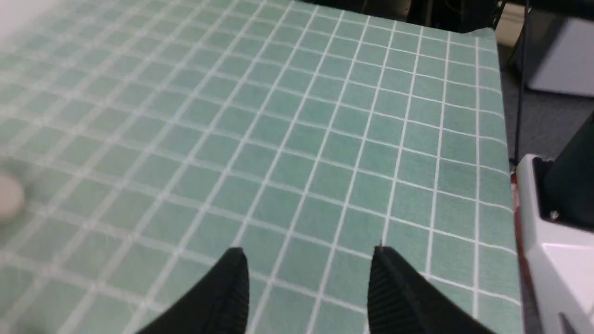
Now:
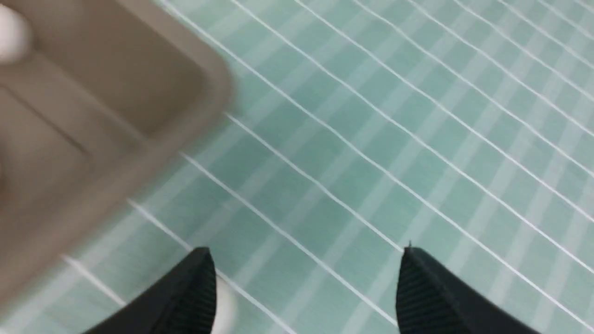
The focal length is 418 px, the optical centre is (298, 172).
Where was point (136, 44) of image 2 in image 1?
out of view
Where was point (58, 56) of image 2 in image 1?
out of view
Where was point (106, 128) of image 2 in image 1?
out of view
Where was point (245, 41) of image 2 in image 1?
[76, 144]
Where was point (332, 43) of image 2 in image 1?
[159, 118]
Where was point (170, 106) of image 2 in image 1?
out of view
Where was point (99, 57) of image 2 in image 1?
out of view
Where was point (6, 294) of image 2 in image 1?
out of view
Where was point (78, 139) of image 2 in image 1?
out of view
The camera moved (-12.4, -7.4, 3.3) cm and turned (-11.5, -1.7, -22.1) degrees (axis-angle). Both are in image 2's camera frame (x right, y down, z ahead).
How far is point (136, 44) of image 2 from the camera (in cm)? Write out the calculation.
Same point in image 1: out of view, so can't triangulate
Estimated depth ≈ 27.1 cm
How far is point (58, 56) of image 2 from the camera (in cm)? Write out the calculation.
Same point in image 1: out of view, so can't triangulate
Estimated depth ≈ 31.4 cm
